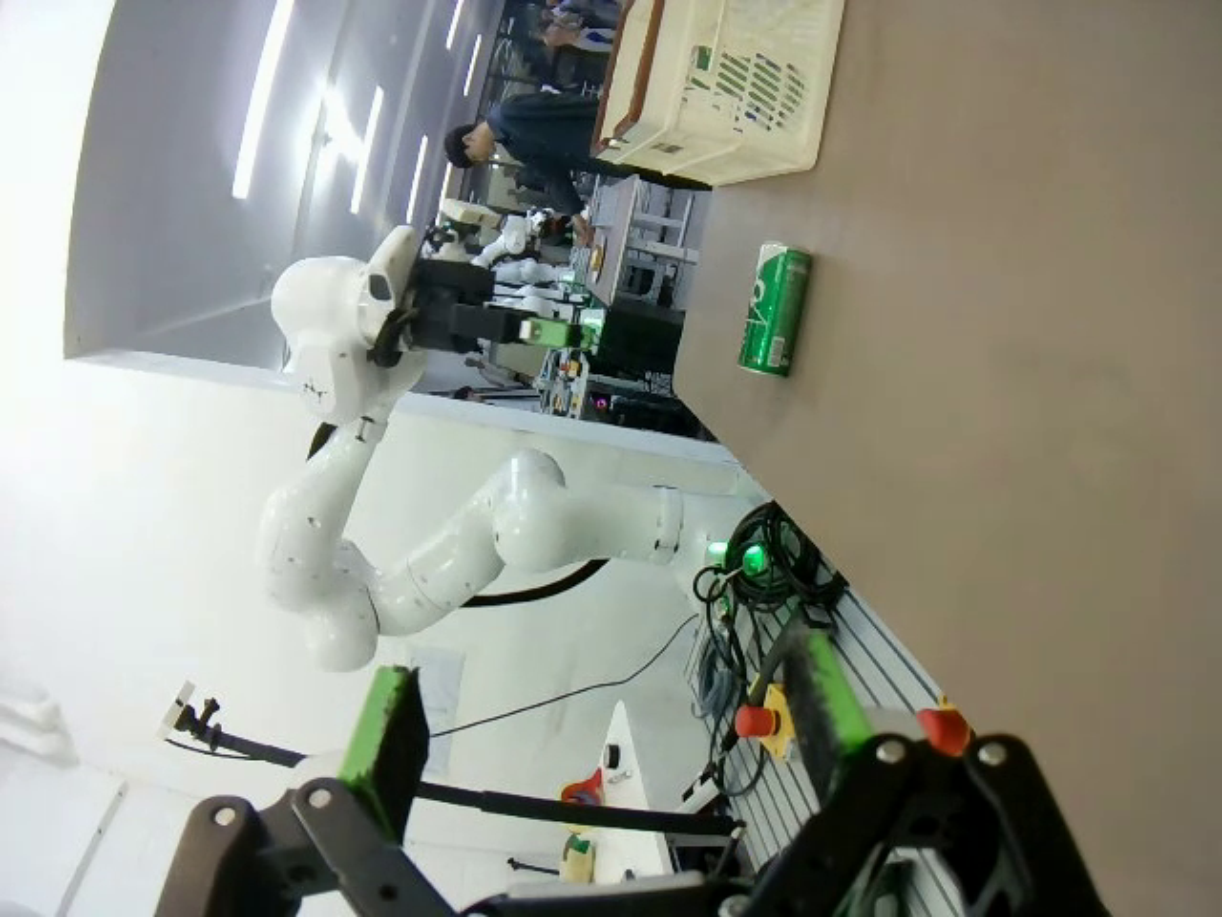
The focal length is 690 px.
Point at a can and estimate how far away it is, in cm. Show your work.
Pixel: (776, 308)
Edges: (763, 374), (788, 246)
Size in the image = √((788 − 763)² + (374 − 246)²) = 130 px
Actual size ≈ 13.2 cm
Distance = focal length × actual size / size in the image = 690 × 13.2 / 130 = 70.1 cm
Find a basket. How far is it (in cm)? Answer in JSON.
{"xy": [736, 77], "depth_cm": 62.1}
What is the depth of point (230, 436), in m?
1.722
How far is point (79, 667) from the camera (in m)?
1.873
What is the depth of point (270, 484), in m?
1.778
